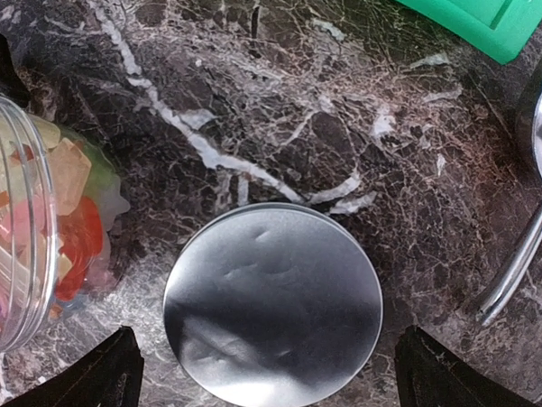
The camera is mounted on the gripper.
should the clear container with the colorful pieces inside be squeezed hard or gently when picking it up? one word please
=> gently
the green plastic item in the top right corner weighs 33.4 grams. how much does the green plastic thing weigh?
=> it weighs 33.4 grams.
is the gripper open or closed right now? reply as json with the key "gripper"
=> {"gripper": "open"}
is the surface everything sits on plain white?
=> no, it's dark and veined
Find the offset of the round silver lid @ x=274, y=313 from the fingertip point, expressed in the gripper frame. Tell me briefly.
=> Estimate: 0.2cm to the right, 0.3cm up and 1.3cm forward.
